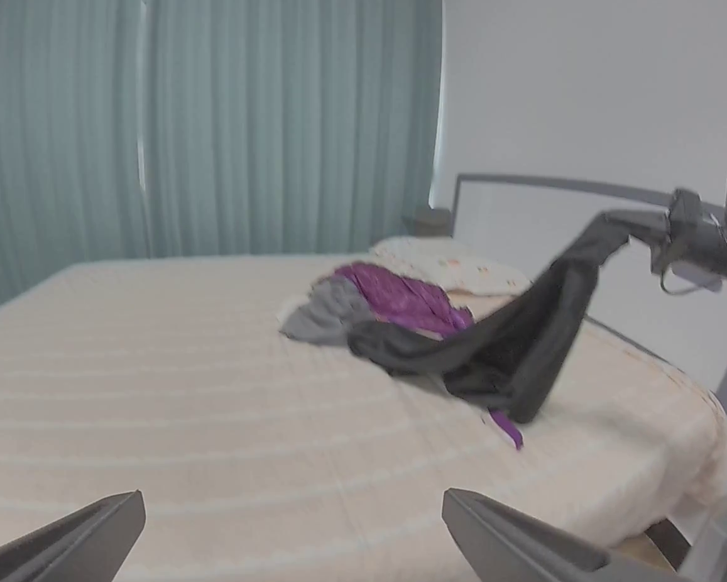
**Okay, the spot at column 202, row 360 versus the spot at column 313, row 457: which one's closer to the camera?**
The spot at column 313, row 457.

**How far is the spot at column 410, row 549 from me, looking through this camera? Roughly is fine. Write numbers in words.**
Twenty-eight centimetres.

**What is the distance between the camera and the spot at column 100, row 438? Roughly is fine. Write numbers in words.**
Thirty-two centimetres.

**Looking at this photo, what's the depth of the spot at column 43, row 226? Roughly is fine. Write numbers in words.**
One hundred thirty-three centimetres.

**what's the real distance the spot at column 279, row 167 to the spot at column 410, row 549
Roughly is fine. Write numbers in words.**
One hundred eighty centimetres.

